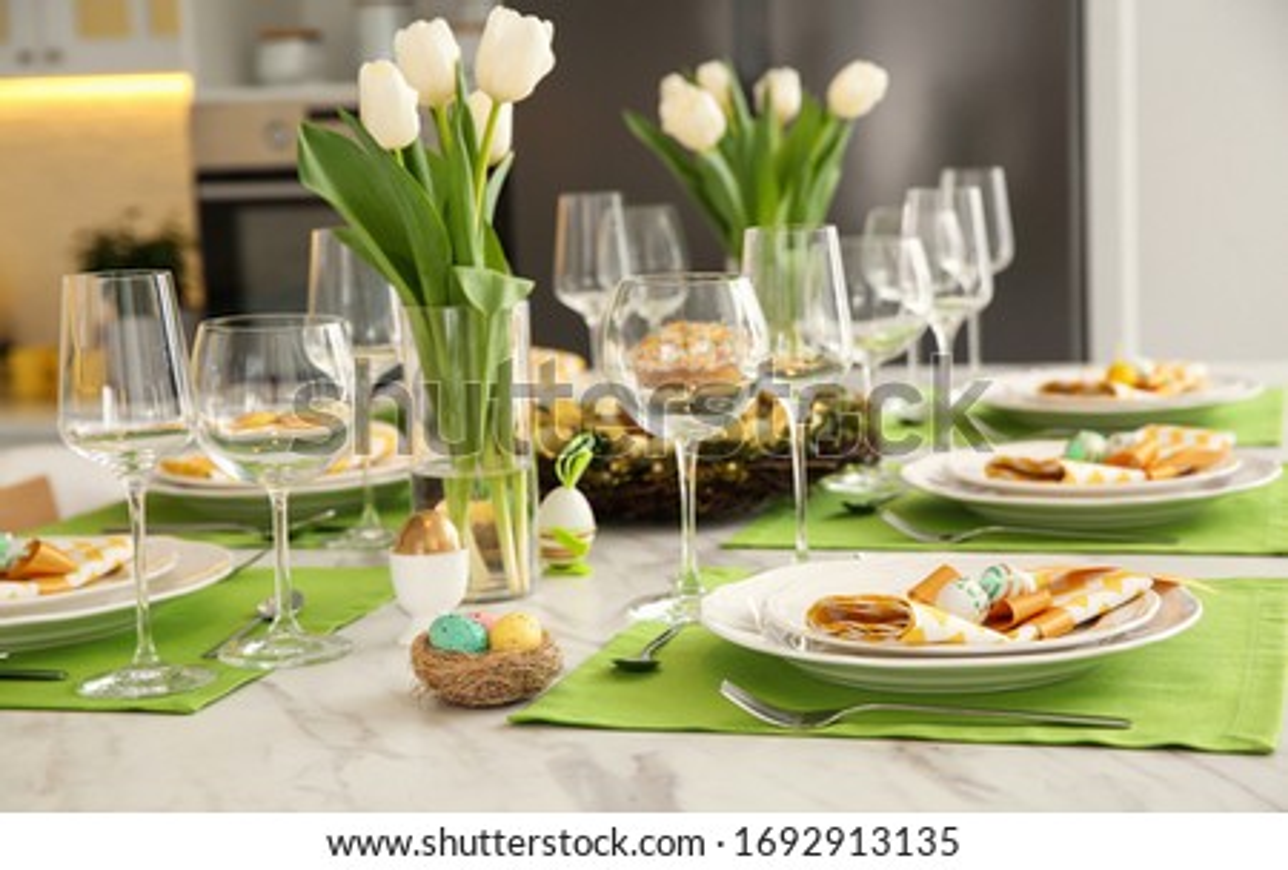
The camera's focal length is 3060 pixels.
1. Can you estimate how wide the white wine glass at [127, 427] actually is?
About 0.2 feet.
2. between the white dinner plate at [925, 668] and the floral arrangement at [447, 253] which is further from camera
The floral arrangement.
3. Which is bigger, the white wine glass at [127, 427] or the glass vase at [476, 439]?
The white wine glass.
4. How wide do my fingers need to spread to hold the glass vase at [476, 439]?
About 0.2 feet.
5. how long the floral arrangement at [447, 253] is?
About 1.1 feet.
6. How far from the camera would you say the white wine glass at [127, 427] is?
About 5.5 feet.
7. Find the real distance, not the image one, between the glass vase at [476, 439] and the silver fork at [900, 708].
About 1.4 feet.
